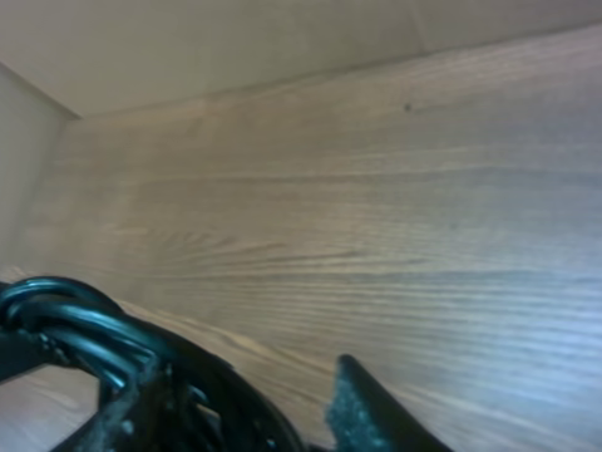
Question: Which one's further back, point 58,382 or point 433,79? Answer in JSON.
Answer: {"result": "point 58,382"}

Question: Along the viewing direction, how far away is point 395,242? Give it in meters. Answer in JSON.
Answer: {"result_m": 0.435}

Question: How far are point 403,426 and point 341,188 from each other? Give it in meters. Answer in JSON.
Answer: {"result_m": 0.436}

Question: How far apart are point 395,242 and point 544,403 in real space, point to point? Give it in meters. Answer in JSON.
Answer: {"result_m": 0.182}

